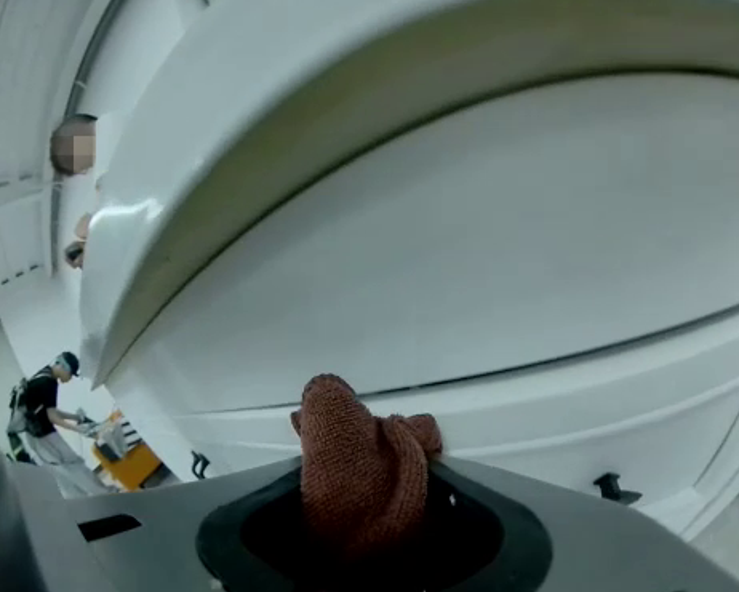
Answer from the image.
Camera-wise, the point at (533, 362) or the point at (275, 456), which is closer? The point at (533, 362).
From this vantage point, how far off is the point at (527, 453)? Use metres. Roughly 0.089 metres.
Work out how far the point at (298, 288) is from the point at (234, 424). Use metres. Roughly 0.149 metres.
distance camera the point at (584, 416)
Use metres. Roughly 0.074 metres.
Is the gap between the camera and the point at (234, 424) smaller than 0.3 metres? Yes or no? Yes.
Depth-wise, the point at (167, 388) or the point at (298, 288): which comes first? The point at (298, 288).
